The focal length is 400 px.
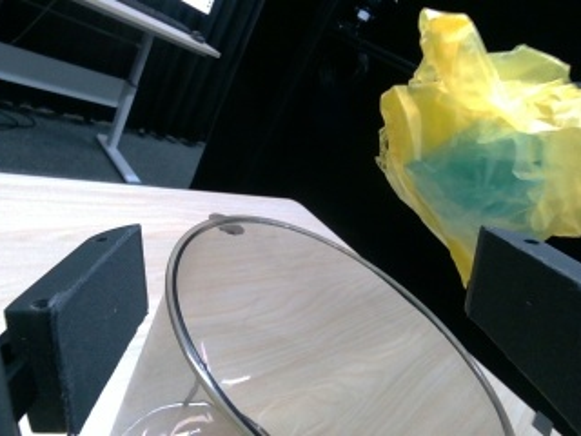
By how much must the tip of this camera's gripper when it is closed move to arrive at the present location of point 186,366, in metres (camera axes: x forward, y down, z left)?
(0.012, 0.040, 0.038)

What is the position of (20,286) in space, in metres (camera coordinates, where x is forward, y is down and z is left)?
(0.301, 0.054, 0.214)

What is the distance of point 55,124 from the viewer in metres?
2.058

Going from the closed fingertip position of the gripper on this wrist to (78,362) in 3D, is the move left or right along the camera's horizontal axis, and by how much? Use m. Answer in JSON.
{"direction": "left", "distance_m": 0.041}

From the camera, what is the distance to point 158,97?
249.5cm

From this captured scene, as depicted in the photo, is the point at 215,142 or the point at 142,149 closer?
the point at 215,142

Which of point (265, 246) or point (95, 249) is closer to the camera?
point (95, 249)

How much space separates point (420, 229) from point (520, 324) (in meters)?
1.362

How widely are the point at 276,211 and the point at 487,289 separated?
2.037 ft

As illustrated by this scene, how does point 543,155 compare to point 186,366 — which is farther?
point 543,155

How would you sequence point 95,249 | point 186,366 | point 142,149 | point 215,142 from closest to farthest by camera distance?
point 95,249 < point 186,366 < point 215,142 < point 142,149

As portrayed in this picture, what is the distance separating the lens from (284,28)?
1.578 metres

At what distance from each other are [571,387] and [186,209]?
0.512 metres

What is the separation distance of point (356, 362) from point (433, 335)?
0.145 ft

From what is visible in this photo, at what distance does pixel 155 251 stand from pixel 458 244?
11.96 inches

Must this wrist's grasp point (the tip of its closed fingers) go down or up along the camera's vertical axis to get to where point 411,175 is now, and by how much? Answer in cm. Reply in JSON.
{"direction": "up", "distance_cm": 3.9}

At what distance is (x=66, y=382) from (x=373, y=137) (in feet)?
5.003

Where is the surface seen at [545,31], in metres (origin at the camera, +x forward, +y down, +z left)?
(1.222, -0.564, -0.771)

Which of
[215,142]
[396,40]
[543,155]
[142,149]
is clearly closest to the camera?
[543,155]

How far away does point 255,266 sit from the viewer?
222 mm

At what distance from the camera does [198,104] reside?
2.720 m

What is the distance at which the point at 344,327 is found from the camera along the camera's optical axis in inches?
9.12

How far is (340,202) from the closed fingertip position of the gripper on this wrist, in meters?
1.475

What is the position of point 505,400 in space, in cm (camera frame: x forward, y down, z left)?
(52.5, 23.9, -28.1)

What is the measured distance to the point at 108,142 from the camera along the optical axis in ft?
6.793

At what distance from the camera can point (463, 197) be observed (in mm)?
280

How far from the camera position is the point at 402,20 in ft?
4.856
